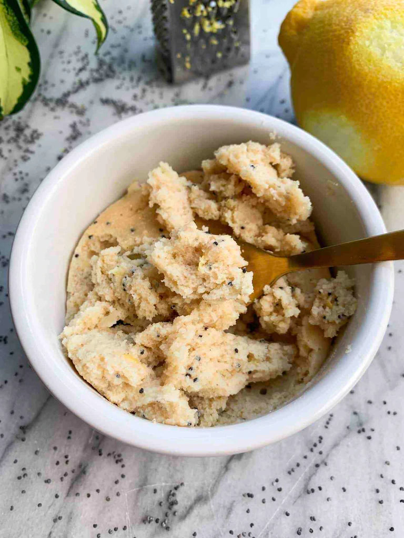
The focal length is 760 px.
I'd like the distance from the camera to the crumbly cake near [202, 294].
(a) 0.361 metres (b) 0.196 metres (c) 0.106 metres
=> b
Could you work out the distance between the crumbly cake near [202, 294] and the bowl rim near [226, 432]?
(a) 0.136 metres (b) 0.087 metres (c) 0.036 metres (d) 0.056 metres
=> c
Nearer to camera: the bowl rim near [226, 432], or the surface at [313, 83]?
(a) the bowl rim near [226, 432] (b) the surface at [313, 83]
=> a
need distance the surface at [340, 256] to the surface at [75, 385]
(a) 0.119 metres (b) 0.076 metres (c) 0.049 metres
=> b
What's the depth to the surface at [75, 385]?
(a) 0.187 metres (b) 0.091 metres
=> a
what depth is the surface at [229, 264] at
(a) 0.393 metres (b) 0.193 metres
=> b
Could you work out the distance between the surface at [313, 83] and the surface at [229, 264]?
(a) 0.049 metres (b) 0.069 metres
=> b
What's the depth of the surface at [340, 256] in this frame?
(a) 0.139 metres (b) 0.291 metres (c) 0.201 metres
=> c
